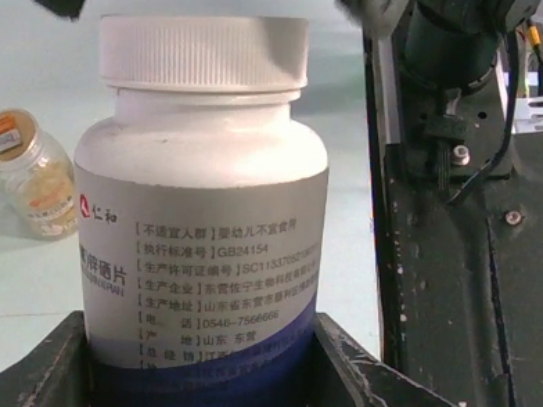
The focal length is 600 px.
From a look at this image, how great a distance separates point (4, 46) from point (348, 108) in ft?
0.993

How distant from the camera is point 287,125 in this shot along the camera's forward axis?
0.359 ft

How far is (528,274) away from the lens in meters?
0.386

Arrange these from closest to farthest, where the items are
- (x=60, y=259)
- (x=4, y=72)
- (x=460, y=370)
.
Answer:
(x=460, y=370), (x=60, y=259), (x=4, y=72)

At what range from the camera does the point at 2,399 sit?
0.085 metres

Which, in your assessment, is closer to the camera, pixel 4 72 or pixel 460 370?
pixel 460 370

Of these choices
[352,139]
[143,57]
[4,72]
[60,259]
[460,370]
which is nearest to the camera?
[143,57]

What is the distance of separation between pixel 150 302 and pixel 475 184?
0.332 m

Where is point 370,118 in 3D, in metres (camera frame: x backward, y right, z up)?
(-0.460, 0.072, 0.062)

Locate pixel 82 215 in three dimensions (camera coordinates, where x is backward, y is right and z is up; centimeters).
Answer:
(-11.0, -3.6, -0.2)

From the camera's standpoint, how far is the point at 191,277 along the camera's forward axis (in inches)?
4.02

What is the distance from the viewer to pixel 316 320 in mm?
136

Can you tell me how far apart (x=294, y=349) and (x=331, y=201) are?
0.313 metres

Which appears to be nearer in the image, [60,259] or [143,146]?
[143,146]

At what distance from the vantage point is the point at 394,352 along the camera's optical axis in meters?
0.372

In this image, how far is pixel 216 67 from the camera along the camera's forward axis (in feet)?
0.321

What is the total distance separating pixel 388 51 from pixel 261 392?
0.409m

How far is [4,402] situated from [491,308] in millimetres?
344

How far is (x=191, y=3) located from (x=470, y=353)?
0.364m

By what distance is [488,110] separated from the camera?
1.446 feet

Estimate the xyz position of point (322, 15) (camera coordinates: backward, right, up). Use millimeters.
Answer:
(-513, 40, 154)

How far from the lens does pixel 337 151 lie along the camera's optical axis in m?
0.447

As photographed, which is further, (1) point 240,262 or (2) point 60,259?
(2) point 60,259
